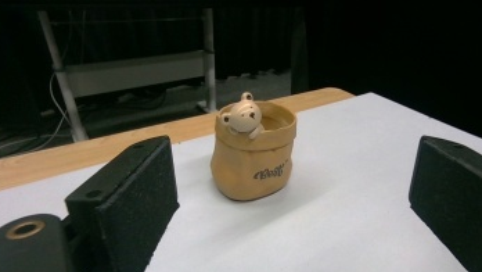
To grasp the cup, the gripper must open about 7.3 cm.
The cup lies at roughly 27.2 cm from the camera.
